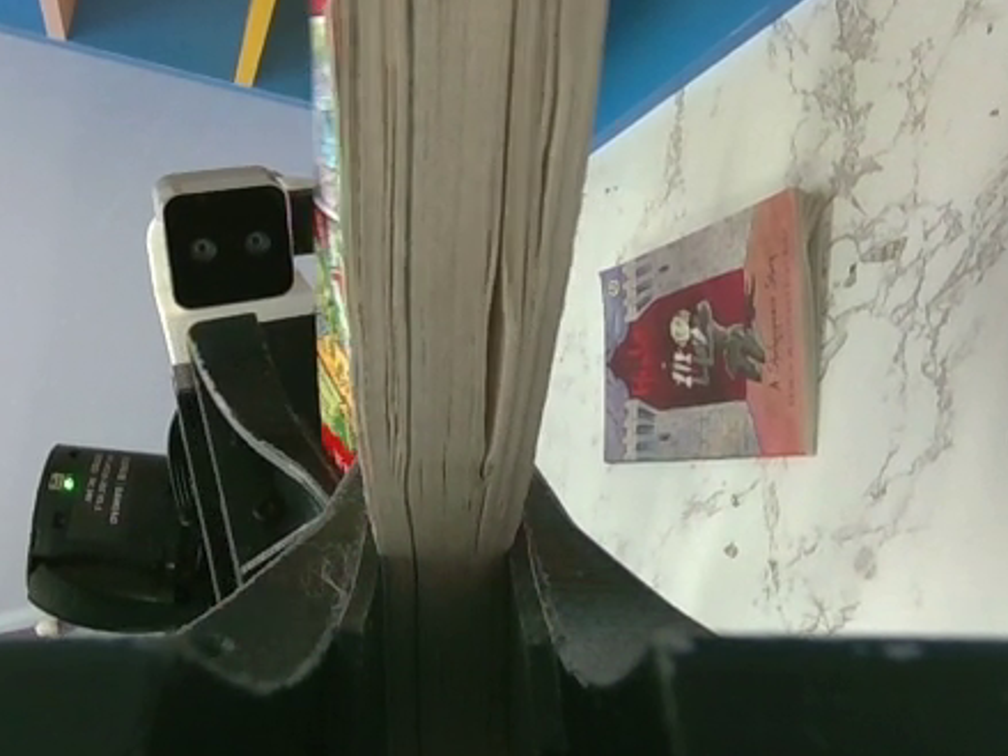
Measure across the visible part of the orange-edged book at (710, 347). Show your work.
Actual span ≈ 12.6 cm
Edges: (709, 229), (712, 459)
Span in pixels = √((712 − 709)² + (459 − 229)²) = 230 px
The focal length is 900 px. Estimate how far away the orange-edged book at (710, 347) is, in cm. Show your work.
Depth = focal length × actual span ÷ span in pixels = 900 × 12.6 ÷ 230 = 49.3 cm
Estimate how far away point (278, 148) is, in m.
0.81
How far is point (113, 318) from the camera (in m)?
0.80
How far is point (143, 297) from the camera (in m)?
0.80
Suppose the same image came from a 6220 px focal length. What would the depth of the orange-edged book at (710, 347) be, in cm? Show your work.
Depth = focal length × actual span ÷ span in pixels = 6220 × 12.6 ÷ 230 = 340.7 cm
